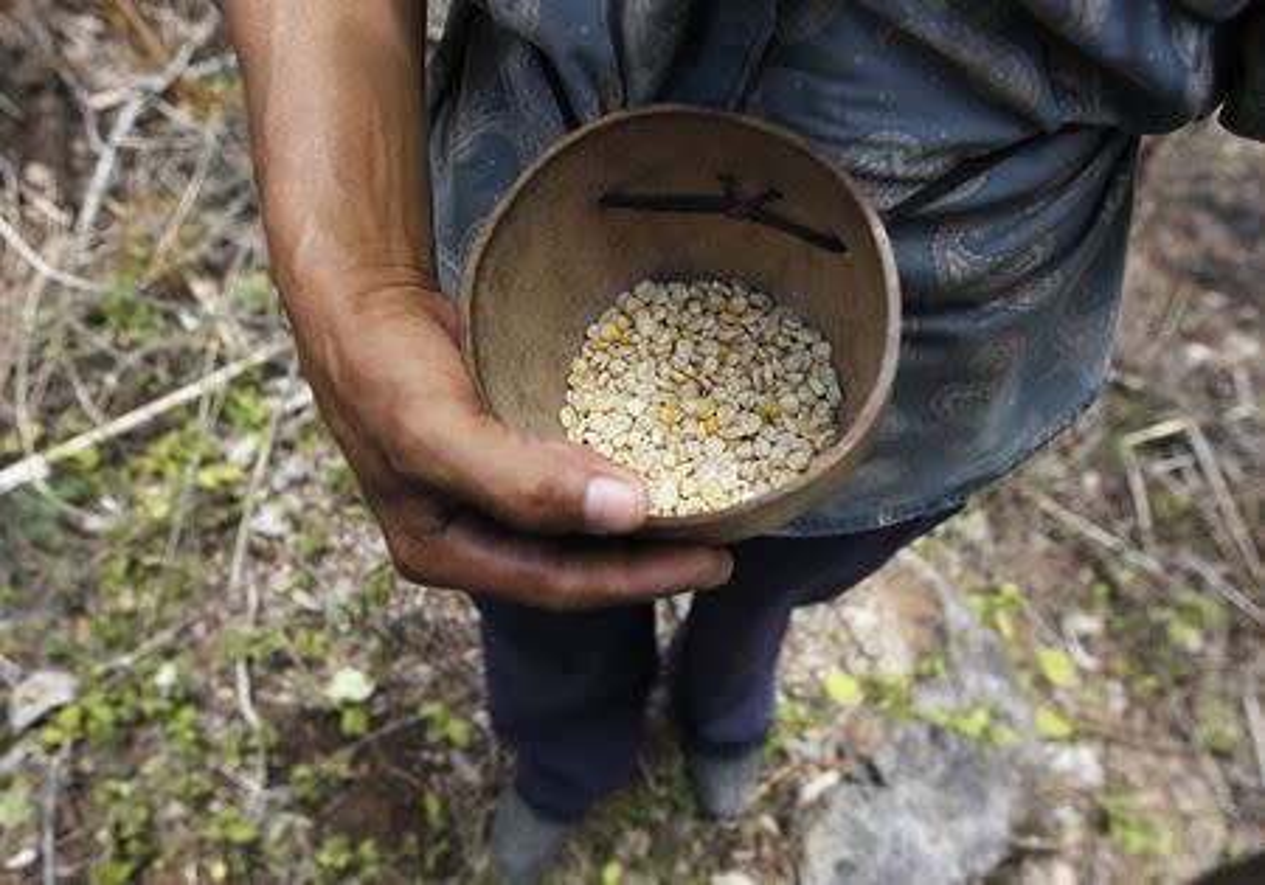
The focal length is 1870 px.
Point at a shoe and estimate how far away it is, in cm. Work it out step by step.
Position in the image: (726, 782)
Opposite edges: (698, 799), (763, 754)
Apparent span = sqrt((763 - 698)^2 + (799 - 754)^2) = 79 px
Real span: about 7.9 cm
Depth = focal length * real span / apparent span = 1870 * 7.9 / 79 = 187.0 cm
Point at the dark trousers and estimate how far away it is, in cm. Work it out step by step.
Position in the image: (619, 667)
Opposite edges: (501, 740), (945, 515)
Apparent span = sqrt((945 - 501)^2 + (740 - 515)^2) = 498 px
Real span: about 42.1 cm
Depth = focal length * real span / apparent span = 1870 * 42.1 / 498 = 158.1 cm
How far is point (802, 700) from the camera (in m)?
1.992
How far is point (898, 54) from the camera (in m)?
1.111
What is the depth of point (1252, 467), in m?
2.288
